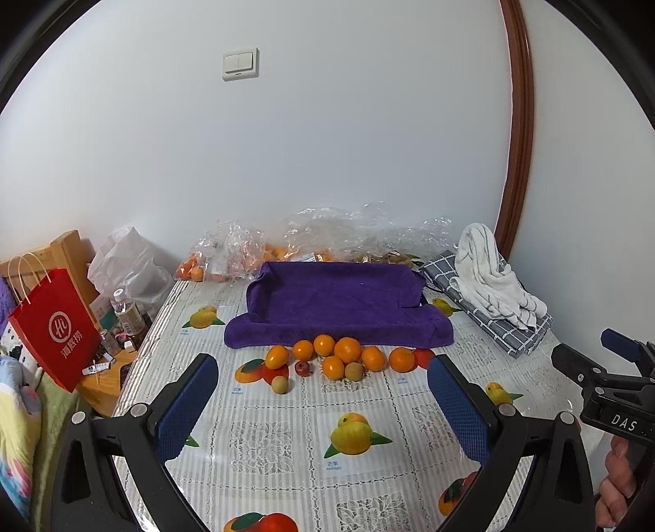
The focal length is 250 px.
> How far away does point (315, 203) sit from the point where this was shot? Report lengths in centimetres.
62.0 centimetres
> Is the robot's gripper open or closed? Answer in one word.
Open
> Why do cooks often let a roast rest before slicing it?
So it keeps its juices
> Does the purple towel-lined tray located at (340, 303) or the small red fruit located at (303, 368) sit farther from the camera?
the purple towel-lined tray
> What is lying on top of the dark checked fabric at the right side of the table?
A crumpled white cloth
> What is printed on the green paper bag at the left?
The paper bag is red, not green, and it has a white round logo with writing below it.
